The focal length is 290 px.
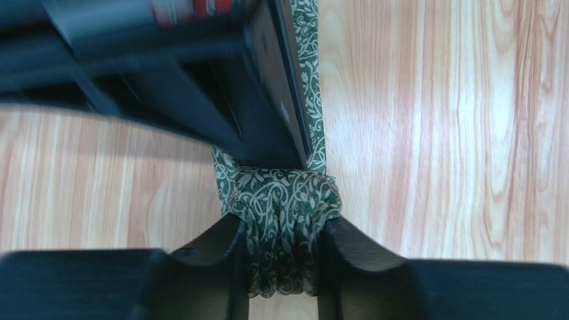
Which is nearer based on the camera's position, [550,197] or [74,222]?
[550,197]

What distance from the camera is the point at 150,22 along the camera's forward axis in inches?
2.61

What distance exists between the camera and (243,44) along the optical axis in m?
0.065

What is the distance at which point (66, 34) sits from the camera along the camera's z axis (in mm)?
68

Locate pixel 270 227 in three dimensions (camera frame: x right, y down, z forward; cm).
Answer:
(-0.7, 2.5, 11.2)

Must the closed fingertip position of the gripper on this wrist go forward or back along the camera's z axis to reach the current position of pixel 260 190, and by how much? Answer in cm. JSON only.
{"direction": "back", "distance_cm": 3.4}

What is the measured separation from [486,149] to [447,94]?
3.5 cm

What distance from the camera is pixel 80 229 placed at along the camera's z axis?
6.56 inches

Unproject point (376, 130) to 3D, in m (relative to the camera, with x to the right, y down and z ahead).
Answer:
(0.047, -0.017, 0.154)

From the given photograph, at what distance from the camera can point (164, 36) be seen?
6.7 centimetres

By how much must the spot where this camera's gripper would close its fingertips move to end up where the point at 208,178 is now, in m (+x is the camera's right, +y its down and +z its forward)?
(-0.044, -0.010, 0.012)

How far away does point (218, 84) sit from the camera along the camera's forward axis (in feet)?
0.268

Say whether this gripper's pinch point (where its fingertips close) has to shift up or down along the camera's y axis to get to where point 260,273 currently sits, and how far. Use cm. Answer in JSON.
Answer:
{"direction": "down", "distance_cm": 2.4}

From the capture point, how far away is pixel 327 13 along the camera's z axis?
0.159m

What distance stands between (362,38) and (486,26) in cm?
6.5

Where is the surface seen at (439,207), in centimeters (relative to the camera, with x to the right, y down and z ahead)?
(7.9, 2.3, 15.0)

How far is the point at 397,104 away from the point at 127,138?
6.03 inches

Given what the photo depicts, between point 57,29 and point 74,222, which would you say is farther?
point 74,222

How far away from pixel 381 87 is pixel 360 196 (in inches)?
2.35

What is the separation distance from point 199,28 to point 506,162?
15.9 cm

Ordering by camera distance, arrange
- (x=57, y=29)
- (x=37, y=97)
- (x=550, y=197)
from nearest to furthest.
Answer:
(x=57, y=29), (x=37, y=97), (x=550, y=197)

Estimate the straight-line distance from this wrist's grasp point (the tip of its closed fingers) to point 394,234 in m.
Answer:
0.060

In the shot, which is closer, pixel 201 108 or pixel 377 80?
pixel 201 108

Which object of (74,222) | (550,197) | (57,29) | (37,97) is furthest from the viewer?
(74,222)

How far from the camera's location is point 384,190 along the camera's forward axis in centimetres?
15.3

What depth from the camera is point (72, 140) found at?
16.9cm

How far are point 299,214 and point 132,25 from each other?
8.0cm
